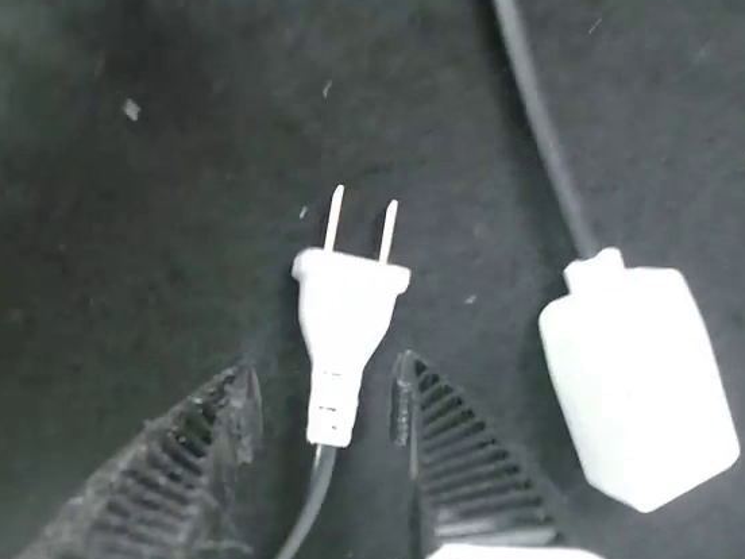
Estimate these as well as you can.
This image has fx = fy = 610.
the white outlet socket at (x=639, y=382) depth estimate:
0.135 meters
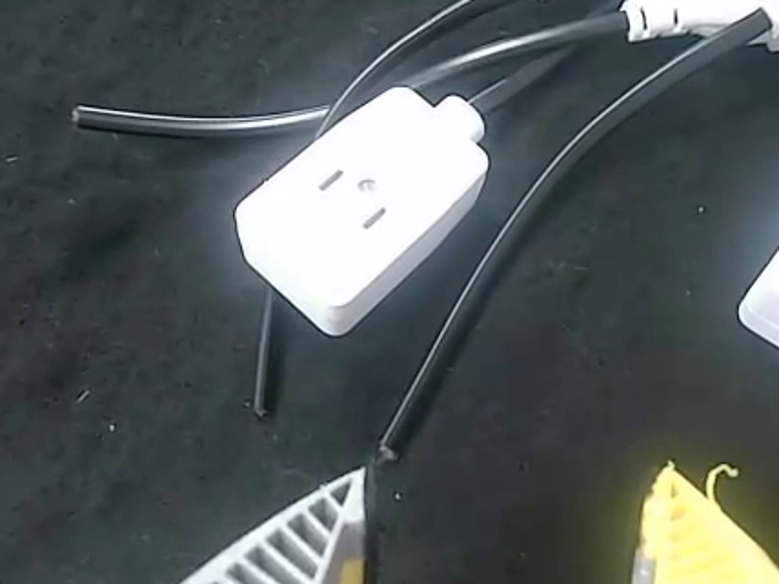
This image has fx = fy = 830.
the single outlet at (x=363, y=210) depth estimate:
0.164 meters
